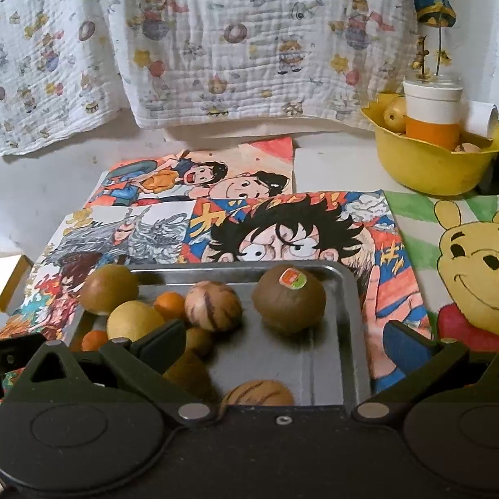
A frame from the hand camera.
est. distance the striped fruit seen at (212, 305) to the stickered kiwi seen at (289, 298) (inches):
3
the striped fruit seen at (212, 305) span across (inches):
2
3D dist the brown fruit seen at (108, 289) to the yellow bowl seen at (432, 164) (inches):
16
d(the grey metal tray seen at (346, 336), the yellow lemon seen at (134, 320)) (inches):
7
